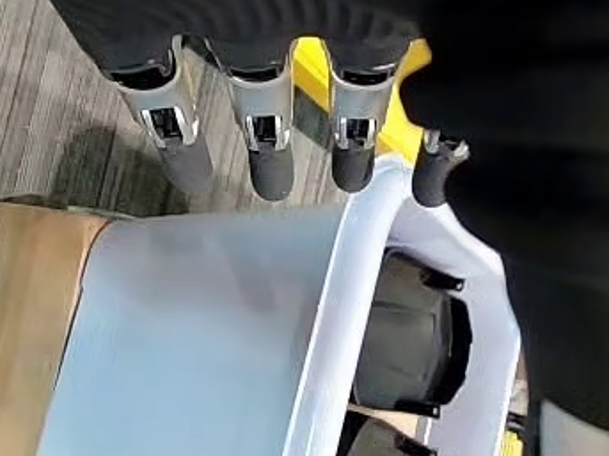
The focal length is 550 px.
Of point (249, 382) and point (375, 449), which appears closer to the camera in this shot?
point (249, 382)

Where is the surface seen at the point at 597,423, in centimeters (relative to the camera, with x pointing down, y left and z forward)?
(2.2, -3.4, 6.2)

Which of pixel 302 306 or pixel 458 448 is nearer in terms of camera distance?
pixel 302 306

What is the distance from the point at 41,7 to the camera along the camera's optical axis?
567 mm

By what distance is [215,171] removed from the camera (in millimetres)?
720

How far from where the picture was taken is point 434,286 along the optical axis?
1.574 ft

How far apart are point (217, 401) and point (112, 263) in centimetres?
15.8

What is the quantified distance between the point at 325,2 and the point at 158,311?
30.4 cm

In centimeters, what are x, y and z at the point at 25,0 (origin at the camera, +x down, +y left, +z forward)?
(-21.0, 26.1, 55.6)

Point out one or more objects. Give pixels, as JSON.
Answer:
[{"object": "box", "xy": [183, 439]}, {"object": "brown carton", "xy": [7, 384]}]

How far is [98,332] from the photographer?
394mm

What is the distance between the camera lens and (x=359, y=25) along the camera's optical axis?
0.095 metres

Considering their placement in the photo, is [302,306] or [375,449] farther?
[375,449]

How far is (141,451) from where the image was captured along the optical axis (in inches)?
13.00

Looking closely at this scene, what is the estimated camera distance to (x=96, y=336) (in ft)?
1.293

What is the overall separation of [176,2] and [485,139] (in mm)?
54

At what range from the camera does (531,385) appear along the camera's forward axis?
0.231ft

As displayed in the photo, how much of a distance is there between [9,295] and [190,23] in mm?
449
